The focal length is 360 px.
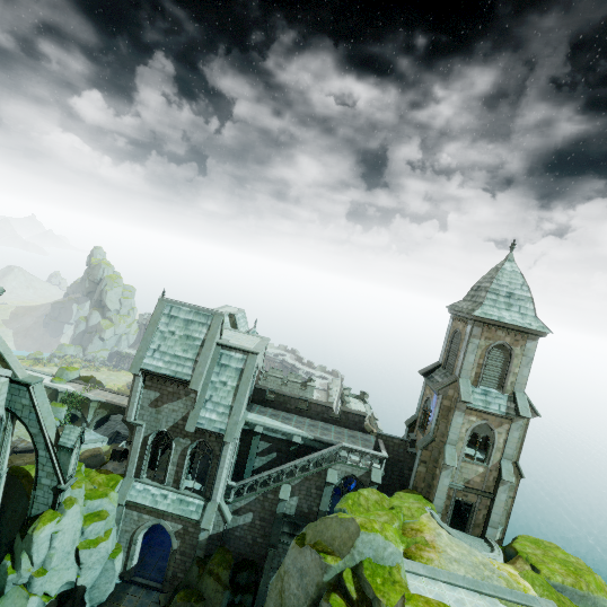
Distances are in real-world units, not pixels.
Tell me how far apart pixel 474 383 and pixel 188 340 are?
22182 millimetres

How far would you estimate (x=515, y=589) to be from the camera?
1938cm

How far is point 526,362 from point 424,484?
474 inches

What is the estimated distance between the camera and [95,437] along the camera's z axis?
53.6m

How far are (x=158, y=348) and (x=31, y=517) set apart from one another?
12.8 metres

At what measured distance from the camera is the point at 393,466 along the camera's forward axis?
30829 mm

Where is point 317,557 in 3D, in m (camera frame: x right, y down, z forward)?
(0.61, 11.28, 16.49)

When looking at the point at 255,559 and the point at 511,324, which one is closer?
the point at 511,324

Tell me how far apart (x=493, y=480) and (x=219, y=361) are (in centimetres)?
2254

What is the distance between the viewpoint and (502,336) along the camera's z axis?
27.4 meters

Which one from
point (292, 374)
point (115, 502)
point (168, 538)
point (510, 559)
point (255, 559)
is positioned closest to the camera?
point (510, 559)

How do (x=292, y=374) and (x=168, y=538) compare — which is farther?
(x=292, y=374)

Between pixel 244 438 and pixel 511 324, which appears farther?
pixel 244 438

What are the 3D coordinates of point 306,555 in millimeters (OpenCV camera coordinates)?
(117, 11609, 17114)

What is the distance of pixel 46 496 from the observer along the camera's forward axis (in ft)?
76.2

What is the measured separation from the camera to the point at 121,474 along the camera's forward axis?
28699 millimetres

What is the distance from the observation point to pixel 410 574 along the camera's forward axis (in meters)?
18.6

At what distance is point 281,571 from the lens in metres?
18.0

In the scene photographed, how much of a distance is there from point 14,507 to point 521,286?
3944 cm

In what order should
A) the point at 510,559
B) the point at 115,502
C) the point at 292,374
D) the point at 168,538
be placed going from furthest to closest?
the point at 292,374, the point at 168,538, the point at 115,502, the point at 510,559

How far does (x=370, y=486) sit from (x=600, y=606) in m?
14.0

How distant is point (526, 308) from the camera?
27688 mm

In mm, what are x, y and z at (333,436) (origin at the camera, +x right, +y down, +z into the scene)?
(2587, 11628, 32086)
